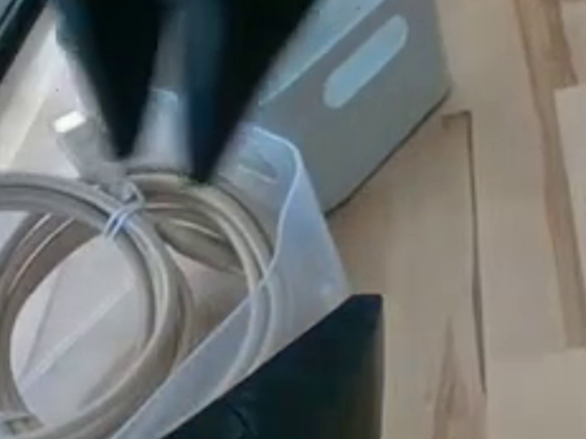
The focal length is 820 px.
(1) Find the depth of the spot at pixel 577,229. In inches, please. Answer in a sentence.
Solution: From the lens, the spot at pixel 577,229 is about 13 in away.
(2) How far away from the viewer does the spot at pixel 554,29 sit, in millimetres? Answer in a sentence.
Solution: The depth of the spot at pixel 554,29 is 441 mm.
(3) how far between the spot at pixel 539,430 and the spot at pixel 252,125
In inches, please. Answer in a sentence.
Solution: The real-world distance between the spot at pixel 539,430 and the spot at pixel 252,125 is approximately 7 in.
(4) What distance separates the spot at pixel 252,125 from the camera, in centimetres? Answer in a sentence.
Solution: The z-distance from the camera to the spot at pixel 252,125 is 36 cm.
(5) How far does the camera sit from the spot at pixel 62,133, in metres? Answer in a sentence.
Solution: The depth of the spot at pixel 62,133 is 0.39 m.
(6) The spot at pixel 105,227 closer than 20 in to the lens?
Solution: Yes
